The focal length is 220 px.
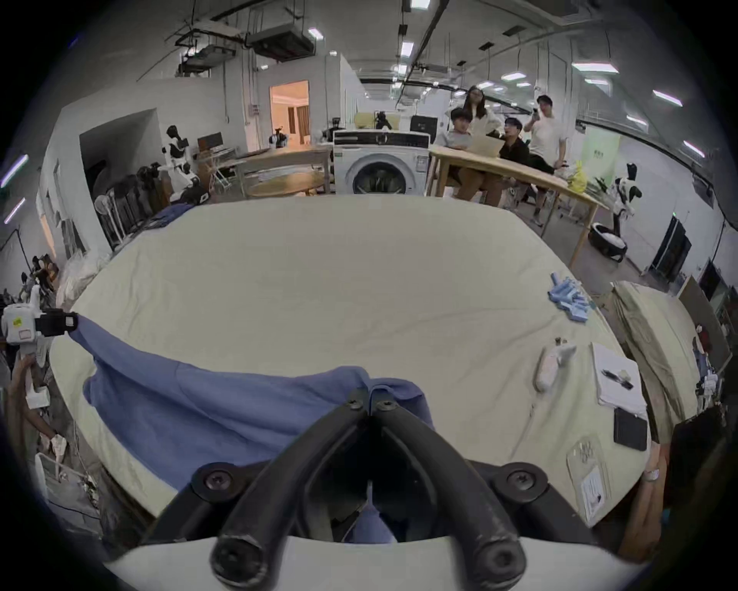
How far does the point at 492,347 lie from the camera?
328 mm

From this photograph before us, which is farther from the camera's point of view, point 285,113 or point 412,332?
point 285,113

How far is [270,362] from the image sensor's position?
304 millimetres

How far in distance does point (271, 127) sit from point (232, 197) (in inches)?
133.38

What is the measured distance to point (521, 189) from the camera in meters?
2.258

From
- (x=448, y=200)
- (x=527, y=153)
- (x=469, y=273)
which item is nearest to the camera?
(x=469, y=273)

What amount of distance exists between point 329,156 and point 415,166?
637 mm

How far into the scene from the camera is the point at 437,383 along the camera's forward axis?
0.287 metres

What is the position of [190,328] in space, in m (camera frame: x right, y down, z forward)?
(-0.354, 0.065, 0.337)

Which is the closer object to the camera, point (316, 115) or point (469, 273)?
point (469, 273)

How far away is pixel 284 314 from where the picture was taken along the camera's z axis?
376 mm

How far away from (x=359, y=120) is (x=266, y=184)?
588.9cm

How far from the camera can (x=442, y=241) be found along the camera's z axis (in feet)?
1.941

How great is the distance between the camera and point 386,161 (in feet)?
3.861

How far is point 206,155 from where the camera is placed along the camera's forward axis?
323.5 centimetres

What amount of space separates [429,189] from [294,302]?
1.276 metres

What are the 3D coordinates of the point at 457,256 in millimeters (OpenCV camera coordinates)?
(232, -103, 534)

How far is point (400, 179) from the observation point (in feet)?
4.215

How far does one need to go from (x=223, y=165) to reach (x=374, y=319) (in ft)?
5.707

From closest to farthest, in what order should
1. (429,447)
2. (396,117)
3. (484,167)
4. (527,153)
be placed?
1. (429,447)
2. (484,167)
3. (527,153)
4. (396,117)

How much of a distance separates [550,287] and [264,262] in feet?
2.469

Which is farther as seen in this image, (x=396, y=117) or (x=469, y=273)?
(x=396, y=117)

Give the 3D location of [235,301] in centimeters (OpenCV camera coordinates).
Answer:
(-27.5, 1.1, 39.8)
